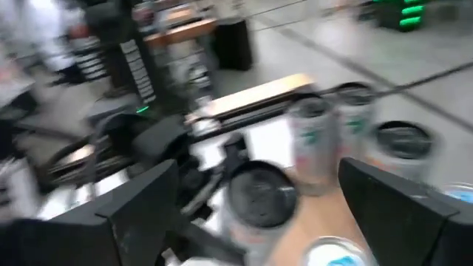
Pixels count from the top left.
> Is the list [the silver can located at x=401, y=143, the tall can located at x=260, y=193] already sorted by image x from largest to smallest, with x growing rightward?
Yes.
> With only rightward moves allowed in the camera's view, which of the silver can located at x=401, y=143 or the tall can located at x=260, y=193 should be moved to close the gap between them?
The tall can.
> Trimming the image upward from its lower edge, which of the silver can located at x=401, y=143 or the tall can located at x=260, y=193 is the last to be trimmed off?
The silver can.
